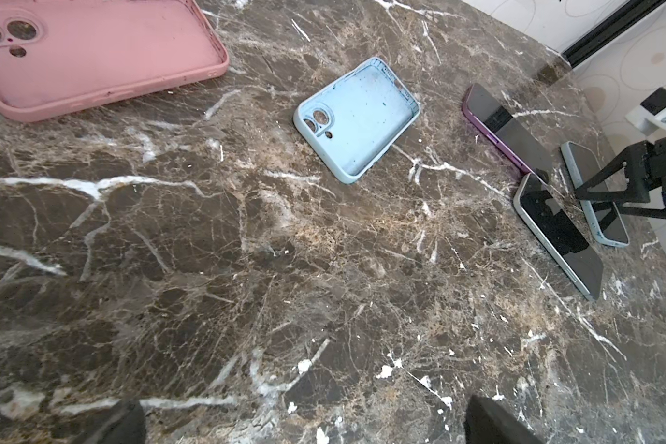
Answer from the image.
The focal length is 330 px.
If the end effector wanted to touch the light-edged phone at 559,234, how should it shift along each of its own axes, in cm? 30.1 centimetres to the right; 8.3 centimetres down; 27.4 centimetres forward.
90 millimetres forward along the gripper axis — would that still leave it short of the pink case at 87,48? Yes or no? Yes.
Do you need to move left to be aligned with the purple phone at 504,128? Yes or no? No.
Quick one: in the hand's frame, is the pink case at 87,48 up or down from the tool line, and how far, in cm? 9.4 centimetres up.
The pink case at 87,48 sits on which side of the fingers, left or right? Left.
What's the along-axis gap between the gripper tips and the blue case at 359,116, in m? 0.257 metres.
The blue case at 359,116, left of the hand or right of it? Right.
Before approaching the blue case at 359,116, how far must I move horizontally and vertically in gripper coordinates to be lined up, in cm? 5.4 centimetres to the right; 4.3 centimetres up.
